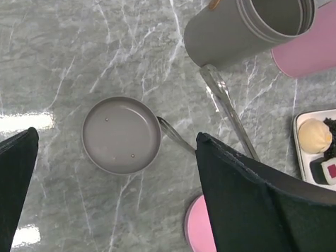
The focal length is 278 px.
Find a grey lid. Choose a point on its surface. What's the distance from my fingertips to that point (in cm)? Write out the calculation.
Where the fingertips would meet: at (116, 137), depth ~ 14.9 cm
Grey lid: at (120, 134), depth ~ 40.6 cm
Ahead = object depth - fingertip depth = 40.6 - 14.9 = 25.7 cm
Right of the fingertips ~ -0.4 cm
Down from the fingertips ~ 2.7 cm
Total distance = sqrt(ahead**2 + right**2 + down**2) = sqrt(25.7**2 + (-0.4)**2 + 2.7**2) = 25.8 cm
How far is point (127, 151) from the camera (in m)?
0.405
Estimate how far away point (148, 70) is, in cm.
44.1
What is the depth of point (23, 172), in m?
0.131
